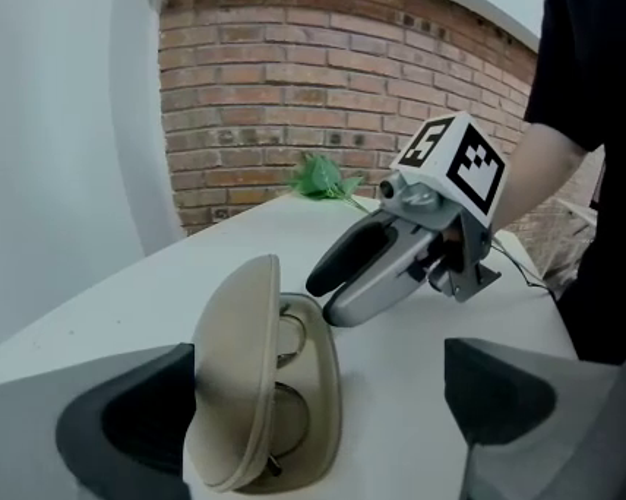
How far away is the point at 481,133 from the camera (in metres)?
0.129

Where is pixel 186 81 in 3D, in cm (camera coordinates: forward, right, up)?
(46.1, -34.8, 45.0)

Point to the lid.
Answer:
(230, 372)

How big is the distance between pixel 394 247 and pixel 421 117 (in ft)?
2.315

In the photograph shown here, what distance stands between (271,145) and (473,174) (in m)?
0.579

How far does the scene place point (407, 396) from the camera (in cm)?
15.7

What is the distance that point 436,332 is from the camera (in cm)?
21.2

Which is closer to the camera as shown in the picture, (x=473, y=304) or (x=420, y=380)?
(x=420, y=380)

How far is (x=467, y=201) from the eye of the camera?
0.133m

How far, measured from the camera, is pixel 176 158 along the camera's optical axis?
0.560 m

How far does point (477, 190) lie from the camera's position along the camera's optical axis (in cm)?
13.3

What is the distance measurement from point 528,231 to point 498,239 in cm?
109.4

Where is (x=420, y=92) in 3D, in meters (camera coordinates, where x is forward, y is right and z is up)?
(0.576, 0.347, 0.514)

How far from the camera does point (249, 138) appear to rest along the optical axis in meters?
0.575

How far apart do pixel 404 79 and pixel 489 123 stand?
1.447 feet

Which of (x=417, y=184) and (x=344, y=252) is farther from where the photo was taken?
(x=344, y=252)

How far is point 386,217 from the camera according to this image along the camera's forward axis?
206 millimetres

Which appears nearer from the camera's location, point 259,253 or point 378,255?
point 378,255
